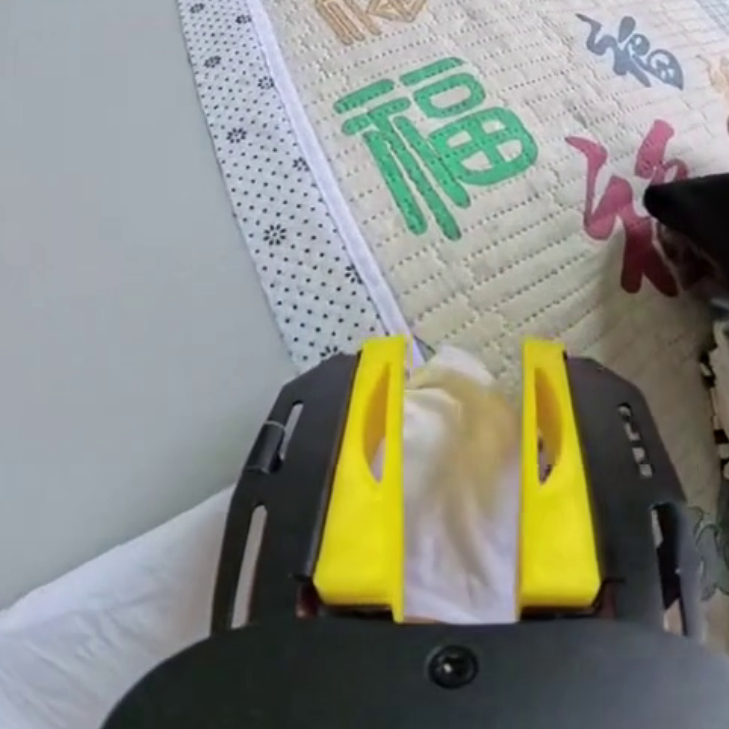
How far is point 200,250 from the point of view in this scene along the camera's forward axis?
23.6cm

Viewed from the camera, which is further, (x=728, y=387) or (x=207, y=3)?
(x=207, y=3)

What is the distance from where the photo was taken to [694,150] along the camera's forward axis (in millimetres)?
245

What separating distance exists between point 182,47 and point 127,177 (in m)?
0.12

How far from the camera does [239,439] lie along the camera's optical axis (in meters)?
0.22

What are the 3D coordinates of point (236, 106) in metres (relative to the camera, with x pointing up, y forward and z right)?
(0.167, 0.250, -0.093)

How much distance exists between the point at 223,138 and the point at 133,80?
0.11 meters

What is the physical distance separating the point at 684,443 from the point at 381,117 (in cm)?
30.0

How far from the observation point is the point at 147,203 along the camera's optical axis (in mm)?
241

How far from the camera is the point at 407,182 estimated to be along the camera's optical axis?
247mm

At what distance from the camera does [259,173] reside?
0.795ft

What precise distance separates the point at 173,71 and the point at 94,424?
0.24 meters

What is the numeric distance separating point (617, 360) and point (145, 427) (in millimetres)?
279

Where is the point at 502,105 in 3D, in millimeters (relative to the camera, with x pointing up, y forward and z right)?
(184, 254, 91)

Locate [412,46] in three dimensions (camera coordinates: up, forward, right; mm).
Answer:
(236, 262, 24)

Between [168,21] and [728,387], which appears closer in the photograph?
[728,387]

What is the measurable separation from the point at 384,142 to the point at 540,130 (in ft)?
0.37

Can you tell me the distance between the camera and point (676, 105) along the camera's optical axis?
25.2 centimetres

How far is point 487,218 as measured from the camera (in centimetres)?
24.5

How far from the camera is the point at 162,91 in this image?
253 millimetres
